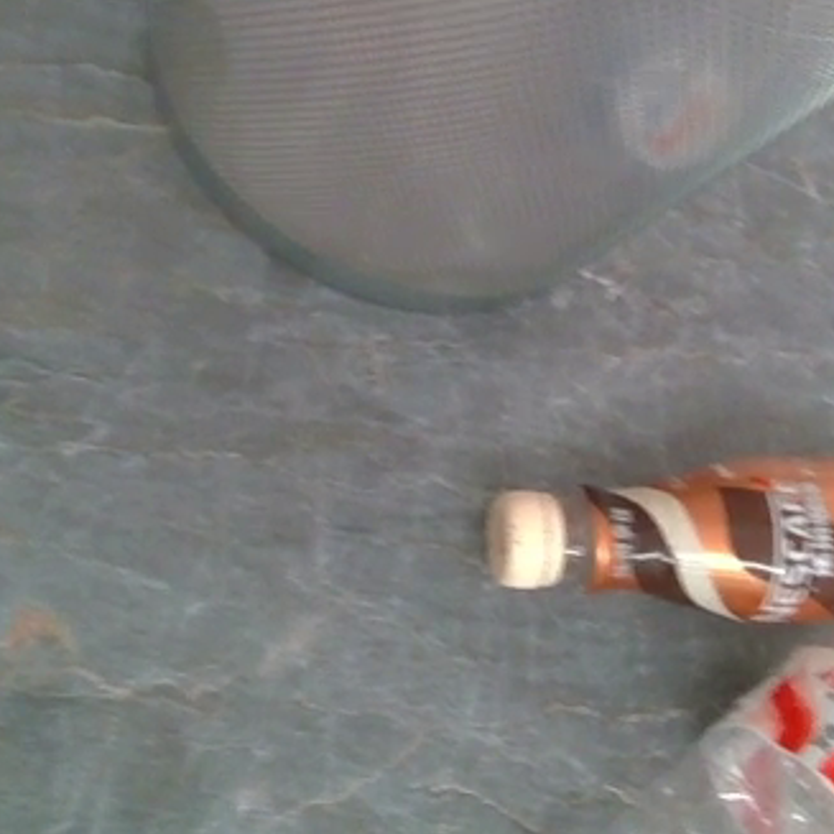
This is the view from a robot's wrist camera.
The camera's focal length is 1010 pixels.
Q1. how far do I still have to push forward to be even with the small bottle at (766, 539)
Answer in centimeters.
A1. Looking down the gripper's axis, the fingertips are behind the small bottle at (766, 539) by 20.1cm.

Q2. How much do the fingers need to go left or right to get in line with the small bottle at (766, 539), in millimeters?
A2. For the fingers to line up with the small bottle at (766, 539), the hand should shift 98mm to the right.

